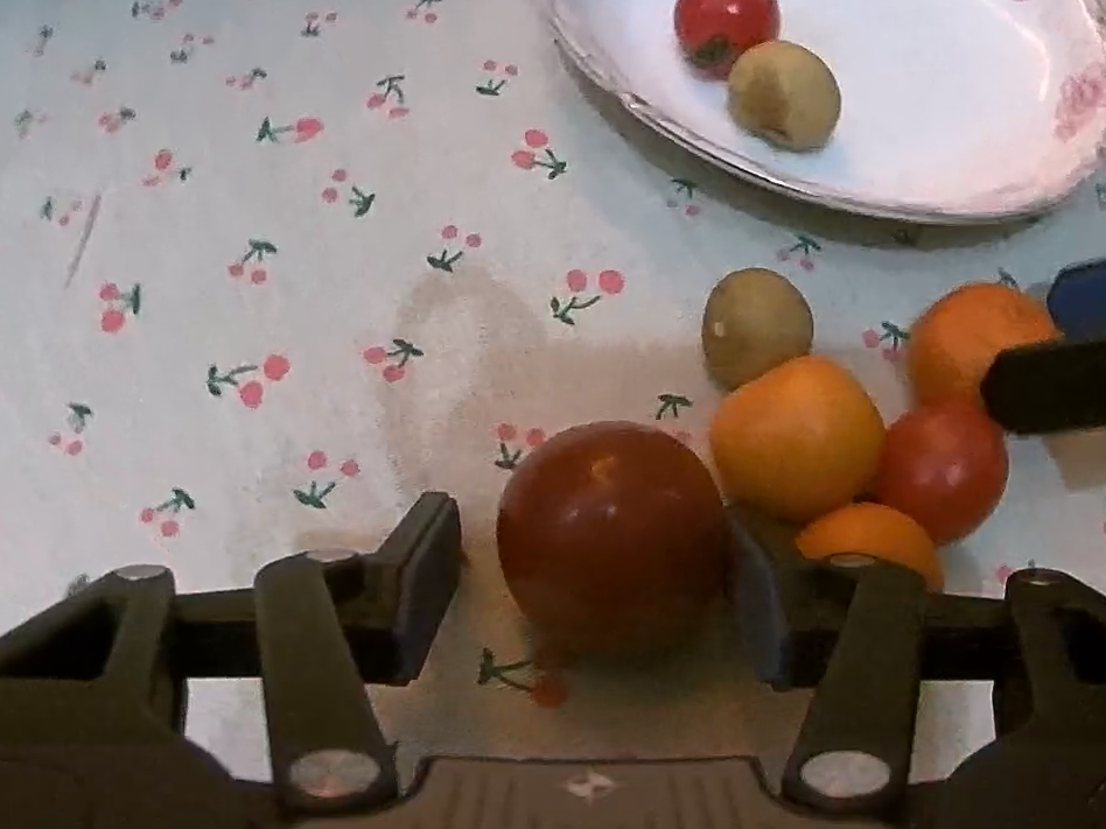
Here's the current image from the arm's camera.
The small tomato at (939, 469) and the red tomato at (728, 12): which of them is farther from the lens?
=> The red tomato.
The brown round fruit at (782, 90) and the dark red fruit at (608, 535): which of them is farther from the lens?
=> The brown round fruit.
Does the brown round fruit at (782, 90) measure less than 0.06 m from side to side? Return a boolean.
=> True
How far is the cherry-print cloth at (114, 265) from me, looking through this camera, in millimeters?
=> 196 mm.
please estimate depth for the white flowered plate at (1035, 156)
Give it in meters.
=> 0.222 m.
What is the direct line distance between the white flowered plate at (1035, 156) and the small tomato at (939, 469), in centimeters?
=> 11.3 cm.
